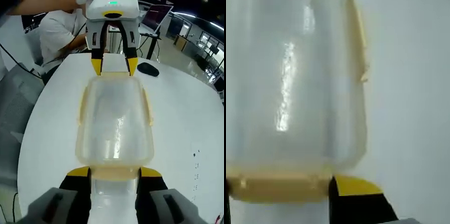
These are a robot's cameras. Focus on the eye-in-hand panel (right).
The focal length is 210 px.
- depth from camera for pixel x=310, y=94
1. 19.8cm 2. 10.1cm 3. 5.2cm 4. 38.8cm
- 1
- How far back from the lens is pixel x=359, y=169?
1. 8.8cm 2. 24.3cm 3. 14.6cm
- 2
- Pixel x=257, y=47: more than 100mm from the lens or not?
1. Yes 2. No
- 1
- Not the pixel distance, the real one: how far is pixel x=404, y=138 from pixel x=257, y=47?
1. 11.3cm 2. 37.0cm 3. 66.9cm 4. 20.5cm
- 4
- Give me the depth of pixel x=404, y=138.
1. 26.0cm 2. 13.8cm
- 1
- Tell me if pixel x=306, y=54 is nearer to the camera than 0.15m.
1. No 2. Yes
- 1
